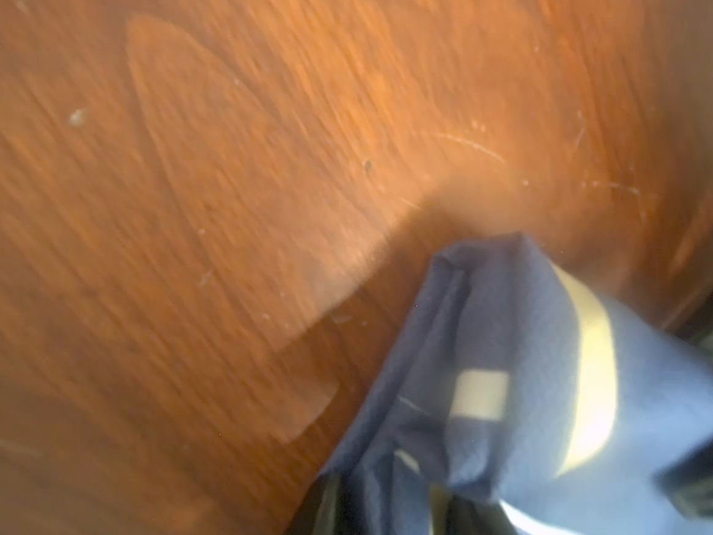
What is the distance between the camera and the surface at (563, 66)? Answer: The range from the camera to the surface at (563, 66) is 0.099 metres.
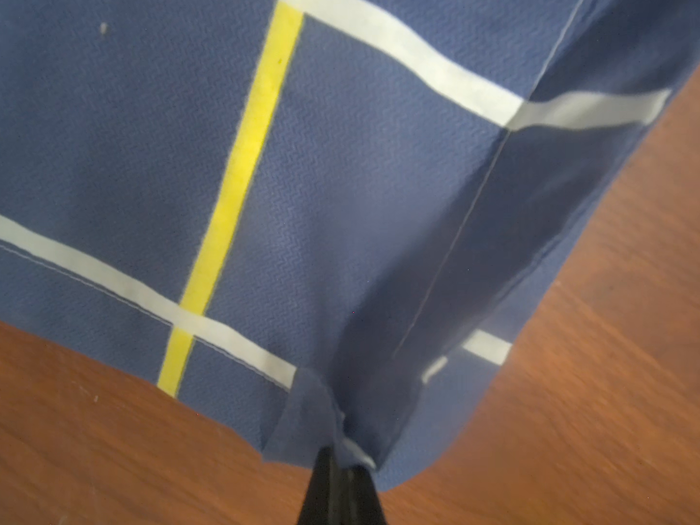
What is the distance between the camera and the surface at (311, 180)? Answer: The range from the camera to the surface at (311, 180) is 0.103 metres.
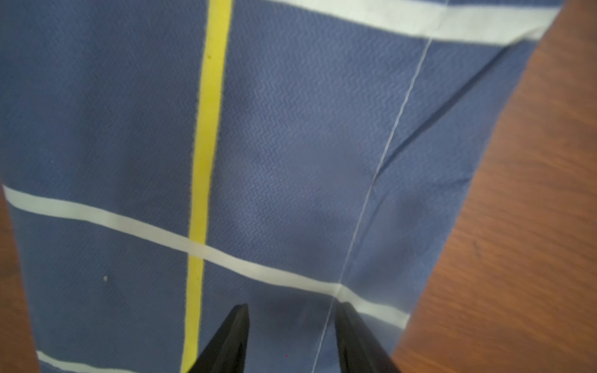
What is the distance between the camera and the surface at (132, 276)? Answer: The range from the camera to the surface at (132, 276) is 0.118 metres.
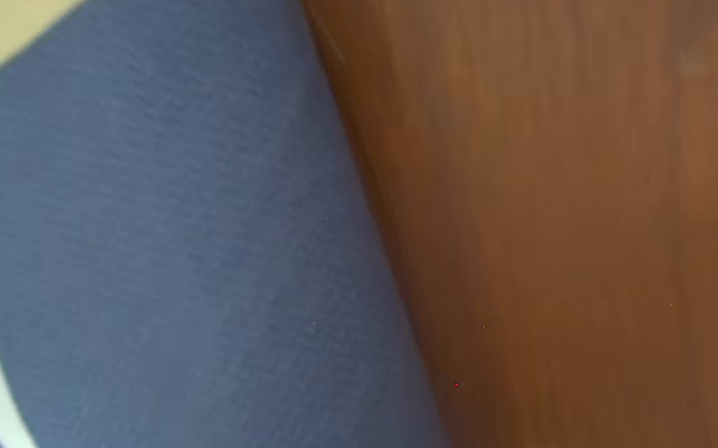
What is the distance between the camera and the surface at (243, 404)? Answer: The range from the camera to the surface at (243, 404) is 0.096 metres.
